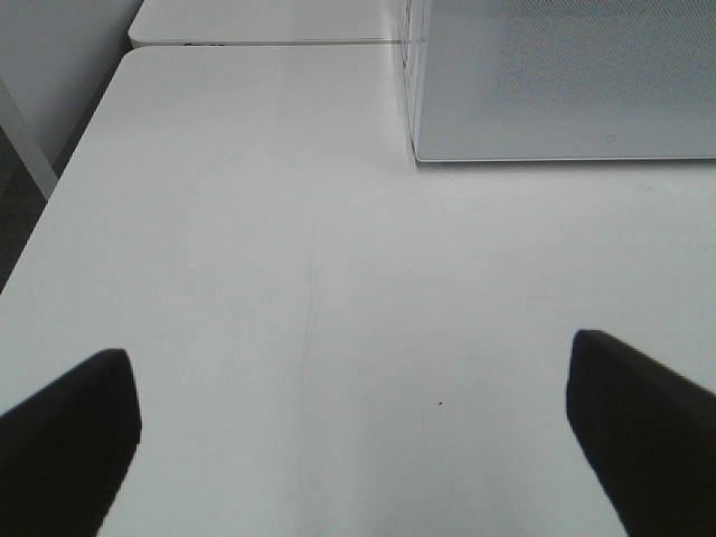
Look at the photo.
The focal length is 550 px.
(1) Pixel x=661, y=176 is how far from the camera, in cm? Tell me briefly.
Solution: The camera sees pixel x=661, y=176 at a depth of 52.5 cm.
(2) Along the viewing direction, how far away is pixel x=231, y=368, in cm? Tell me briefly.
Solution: From the viewpoint of this photo, pixel x=231, y=368 is 40.5 cm away.
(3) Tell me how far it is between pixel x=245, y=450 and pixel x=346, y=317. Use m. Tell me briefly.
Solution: Pixel x=245, y=450 and pixel x=346, y=317 are 0.122 m apart.
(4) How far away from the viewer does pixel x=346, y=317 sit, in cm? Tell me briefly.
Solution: The camera is separated from pixel x=346, y=317 by 43.1 cm.
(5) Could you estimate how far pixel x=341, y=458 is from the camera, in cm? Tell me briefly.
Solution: The estimated depth of pixel x=341, y=458 from the camera is 36.0 cm.
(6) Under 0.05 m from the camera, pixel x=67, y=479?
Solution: no
